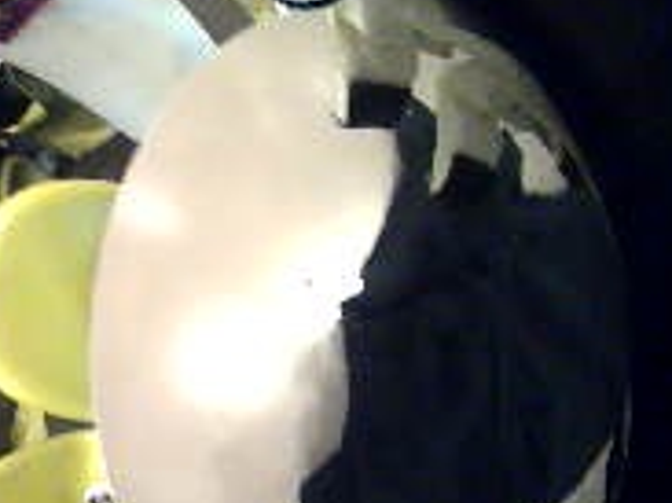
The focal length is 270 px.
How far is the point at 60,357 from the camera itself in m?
0.24

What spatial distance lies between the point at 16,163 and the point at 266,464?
2017 mm

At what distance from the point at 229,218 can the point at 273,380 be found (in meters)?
0.14

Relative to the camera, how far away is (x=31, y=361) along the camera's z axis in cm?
19.2

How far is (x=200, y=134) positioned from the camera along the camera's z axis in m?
0.28

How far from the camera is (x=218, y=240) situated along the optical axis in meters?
0.23

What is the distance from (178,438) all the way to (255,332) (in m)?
0.12

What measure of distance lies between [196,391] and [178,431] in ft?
0.14

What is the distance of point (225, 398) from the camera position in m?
0.19

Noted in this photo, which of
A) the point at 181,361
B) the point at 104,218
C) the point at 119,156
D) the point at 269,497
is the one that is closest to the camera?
the point at 269,497

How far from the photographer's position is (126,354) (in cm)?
19.7

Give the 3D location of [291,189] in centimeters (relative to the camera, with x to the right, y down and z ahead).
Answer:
(-3.2, -5.1, 24.8)

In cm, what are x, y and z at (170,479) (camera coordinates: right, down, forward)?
(-11.8, 19.4, 15.5)

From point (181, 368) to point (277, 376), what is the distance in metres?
0.08

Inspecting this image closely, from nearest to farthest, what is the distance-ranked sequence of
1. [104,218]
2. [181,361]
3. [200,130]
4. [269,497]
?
1. [269,497]
2. [181,361]
3. [200,130]
4. [104,218]

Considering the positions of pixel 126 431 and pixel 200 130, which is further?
pixel 200 130

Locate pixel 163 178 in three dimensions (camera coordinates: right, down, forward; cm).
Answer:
(-16.1, -8.9, 26.5)

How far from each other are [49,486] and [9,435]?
65.92 inches

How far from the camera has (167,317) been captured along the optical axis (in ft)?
0.69

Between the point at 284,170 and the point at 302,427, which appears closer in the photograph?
the point at 302,427

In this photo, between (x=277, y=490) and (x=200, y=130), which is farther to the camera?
(x=200, y=130)

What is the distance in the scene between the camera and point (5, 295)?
0.19 meters

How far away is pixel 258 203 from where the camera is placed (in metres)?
0.24
